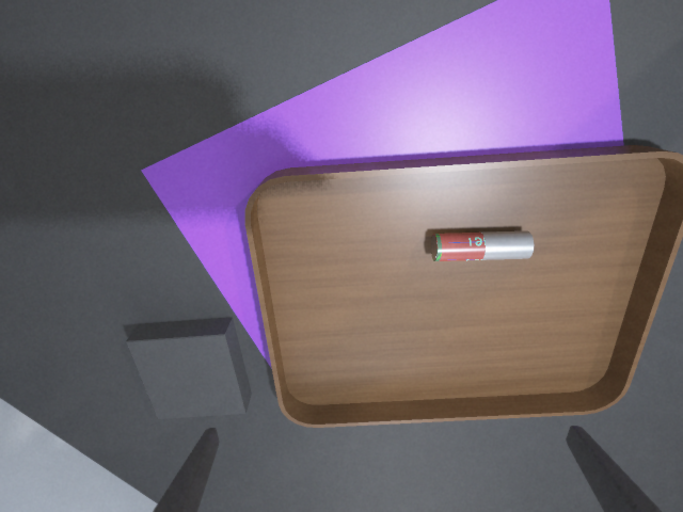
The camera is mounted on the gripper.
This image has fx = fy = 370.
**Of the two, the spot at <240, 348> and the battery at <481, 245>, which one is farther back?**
The spot at <240, 348>

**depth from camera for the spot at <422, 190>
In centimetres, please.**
27.1cm

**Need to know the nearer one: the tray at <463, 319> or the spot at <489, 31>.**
The spot at <489, 31>

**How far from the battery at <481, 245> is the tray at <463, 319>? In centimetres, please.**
8.1cm

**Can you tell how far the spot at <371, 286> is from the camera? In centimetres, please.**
30.5cm

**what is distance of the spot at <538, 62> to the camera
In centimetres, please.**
23.9cm

